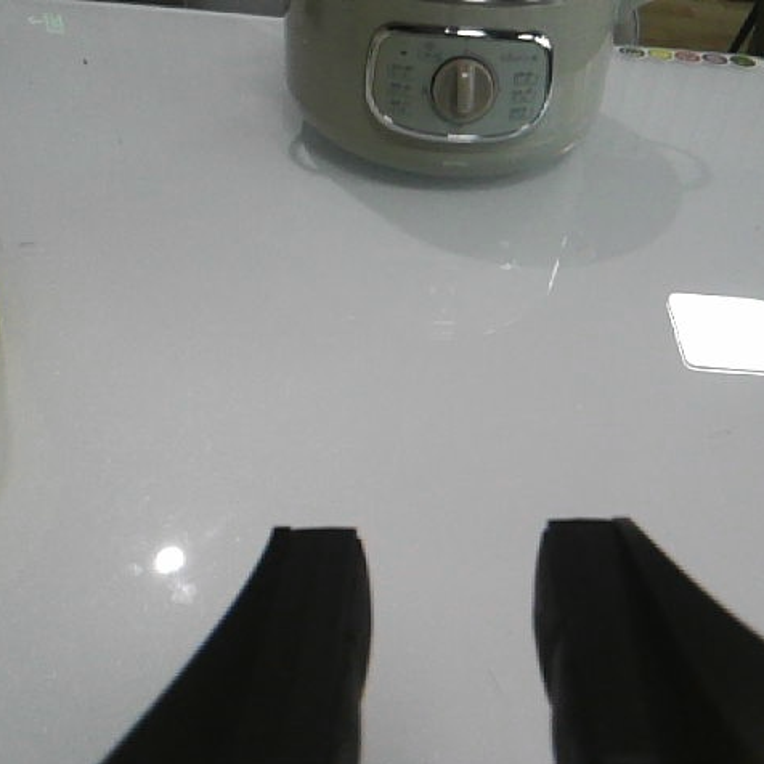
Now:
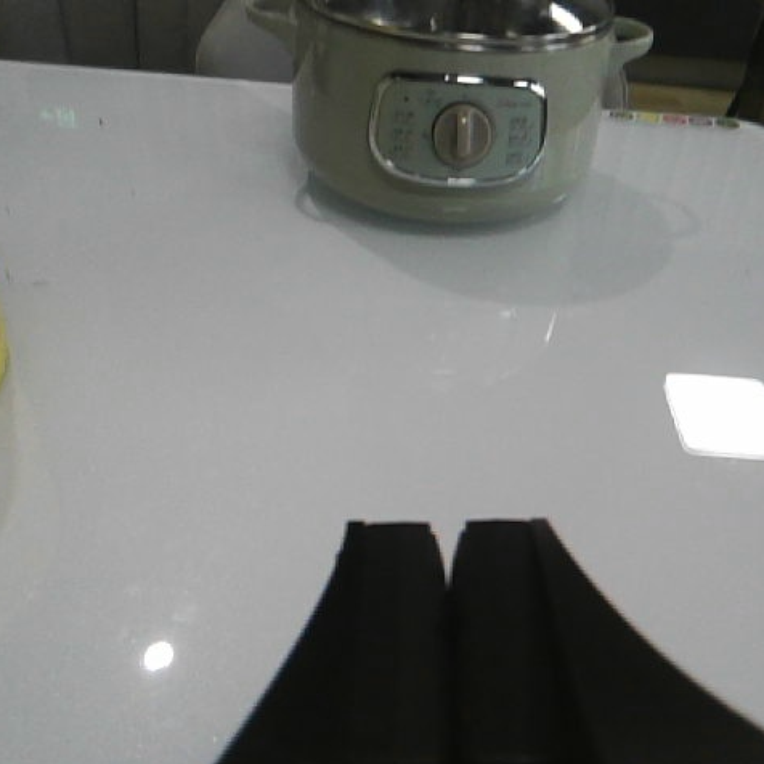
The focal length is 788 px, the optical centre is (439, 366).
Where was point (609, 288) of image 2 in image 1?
[612, 249]
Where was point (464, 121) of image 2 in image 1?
[465, 75]
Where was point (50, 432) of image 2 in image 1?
[42, 409]
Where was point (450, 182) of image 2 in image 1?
[450, 138]
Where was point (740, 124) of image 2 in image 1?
[755, 61]
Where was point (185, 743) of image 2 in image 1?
hidden
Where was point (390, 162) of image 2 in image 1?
[388, 117]
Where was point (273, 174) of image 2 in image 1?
[267, 119]
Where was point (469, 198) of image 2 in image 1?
[470, 153]
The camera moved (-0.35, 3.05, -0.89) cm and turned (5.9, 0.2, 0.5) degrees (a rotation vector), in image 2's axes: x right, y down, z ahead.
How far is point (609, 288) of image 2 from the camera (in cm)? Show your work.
In image 1: (612, 249)
Lens distortion: small
Corrected for the turn = (612, 249) rotated by (-5.9, -0.2, -0.5) degrees = (607, 330)
Shift in y = 330 − 288 = 42 px
Pixels from centre = 330 − 366 = -36 px
Depth = (focal length × move down − pixels from centre × move ahead) / shift = (788 × 3.05 − (-36) × (-0.89)) / 42 = (2403.4 − 32.04) / 42 = 2371.36 / 42 = 56.5 cm
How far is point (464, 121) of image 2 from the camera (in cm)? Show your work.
In image 1: (465, 75)
Lens distortion: small
Corrected for the turn = (465, 75) rotated by (-5.9, -0.2, -0.5) degrees = (459, 164)
Shift in y = 164 − 121 = 43 px
Pixels from centre = 164 − 366 = -202 px
Depth = (focal length × move down − pixels from centre × move ahead) / shift = (788 × 3.05 − (-202) × (-0.89)) / 43 = (2403.4 − 179.78) / 43 = 2223.62 / 43 = 51.7 cm
